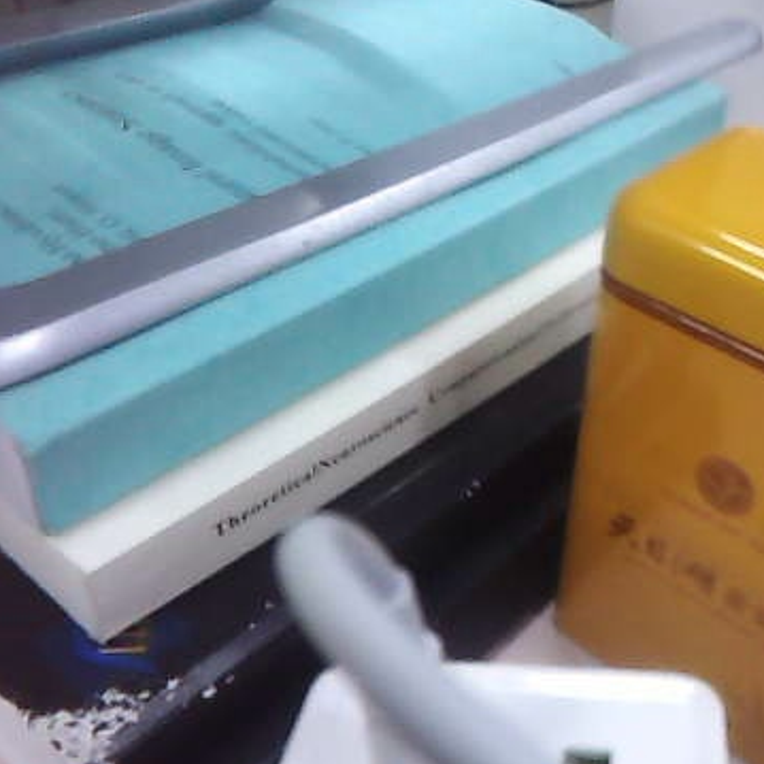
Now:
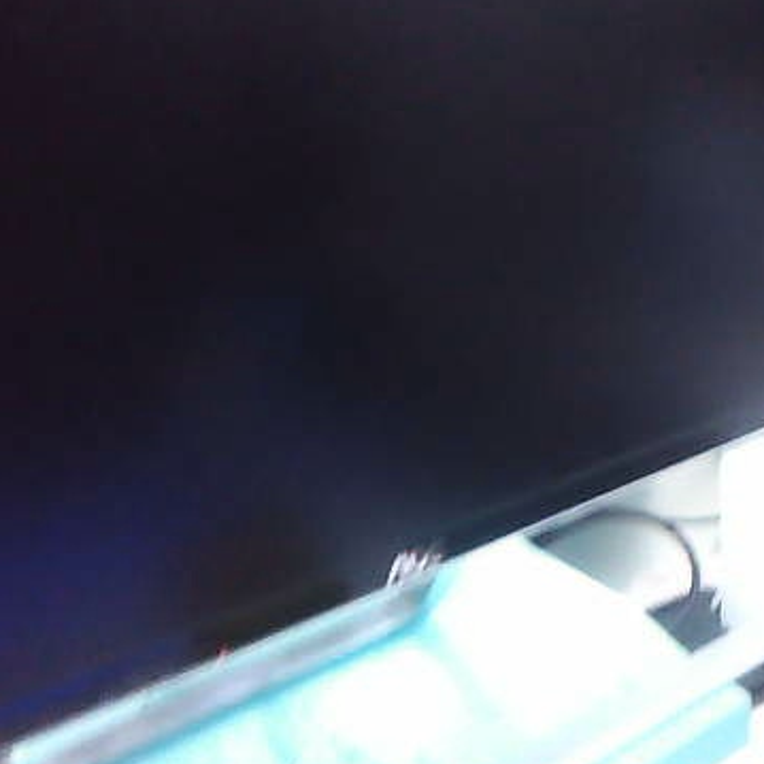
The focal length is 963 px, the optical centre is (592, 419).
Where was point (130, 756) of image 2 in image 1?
out of view
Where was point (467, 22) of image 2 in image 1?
out of view
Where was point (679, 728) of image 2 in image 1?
[654, 112]
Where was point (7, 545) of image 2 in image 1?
out of view
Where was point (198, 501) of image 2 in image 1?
out of view
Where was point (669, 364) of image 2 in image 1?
out of view
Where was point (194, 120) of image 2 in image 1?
out of view
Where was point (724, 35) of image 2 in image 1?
out of view
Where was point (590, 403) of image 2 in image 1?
out of view
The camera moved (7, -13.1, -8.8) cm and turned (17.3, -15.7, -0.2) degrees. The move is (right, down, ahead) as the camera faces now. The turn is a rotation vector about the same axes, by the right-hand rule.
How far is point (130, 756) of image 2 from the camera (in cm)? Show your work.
Same point in image 1: out of view, so can't triangulate
Estimated depth ≈ 38.8 cm
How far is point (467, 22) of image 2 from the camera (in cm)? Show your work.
Same point in image 1: out of view, so can't triangulate
Estimated depth ≈ 30.9 cm
